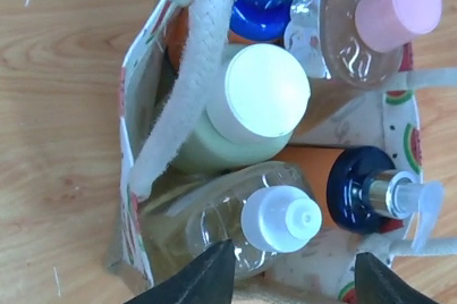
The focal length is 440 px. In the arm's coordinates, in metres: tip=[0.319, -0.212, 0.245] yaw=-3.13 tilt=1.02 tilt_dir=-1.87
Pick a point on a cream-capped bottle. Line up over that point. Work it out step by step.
Cream-capped bottle: at (263, 92)
Where the gripper would land: (170, 242)
Offset right in the image ≈ 0.014 m
Offset up in the image ≈ 0.078 m
Image right, in the arm's axes = (cos(yaw), sin(yaw)) = (cos(-3.13), sin(-3.13)) = (-1.000, -0.012)
Image up, in the arm's axes = (-sin(yaw), cos(yaw)) = (0.012, -1.000)
Move = offset right × image right + offset up × image up = 0.014 × (-1.000, -0.012) + 0.078 × (0.012, -1.000) = (-0.013, -0.078) m
Target = tip + move = (0.319, -0.212) + (-0.013, -0.078) = (0.306, -0.290) m
Length of the move = √((-0.013)² + (-0.078)²) = 0.079 m
Lined up before moving (within 0.02 m)? 0.079 ≥ 0.02, so no
